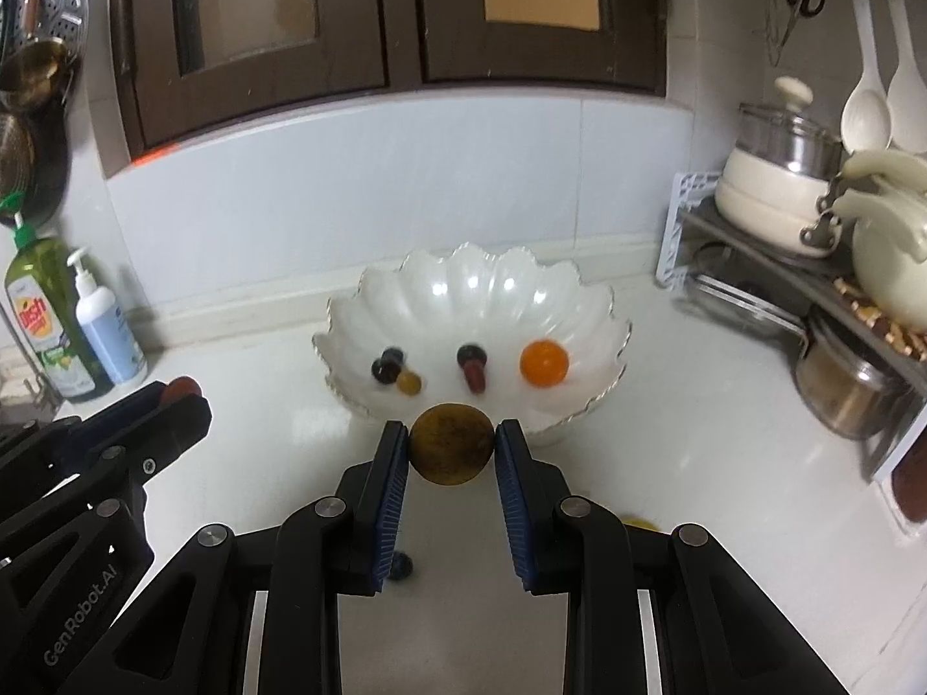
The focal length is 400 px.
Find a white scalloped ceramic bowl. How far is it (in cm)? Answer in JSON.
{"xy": [429, 307], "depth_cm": 45.9}
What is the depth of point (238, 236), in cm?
42.0
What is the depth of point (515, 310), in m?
0.448
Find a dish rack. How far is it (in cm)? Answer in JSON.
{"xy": [692, 207], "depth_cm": 42.2}
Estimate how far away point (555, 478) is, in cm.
9.4
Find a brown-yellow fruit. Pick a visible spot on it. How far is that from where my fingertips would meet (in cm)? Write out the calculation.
Where the fingertips would meet: at (455, 434), depth ~ 12.9 cm
Brown-yellow fruit: at (450, 438), depth ~ 11.5 cm
Forward = object depth - fingertip depth = 11.5 - 12.9 = -1.4 cm
Right of the fingertips ~ -0.1 cm
Down from the fingertips ~ -0.3 cm
Distance = sqrt(forward**2 + right**2 + down**2) = sqrt((-1.4)**2 + (-0.1)**2 + (-0.3)**2) = 1.4 cm
